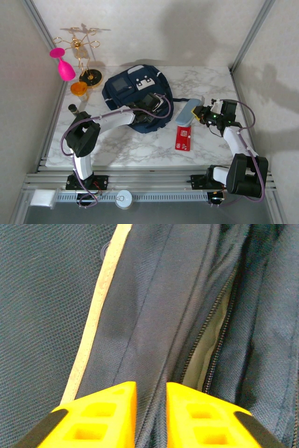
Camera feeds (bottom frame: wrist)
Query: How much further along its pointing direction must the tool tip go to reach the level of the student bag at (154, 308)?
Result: about 27mm
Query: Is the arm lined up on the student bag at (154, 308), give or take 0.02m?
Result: no
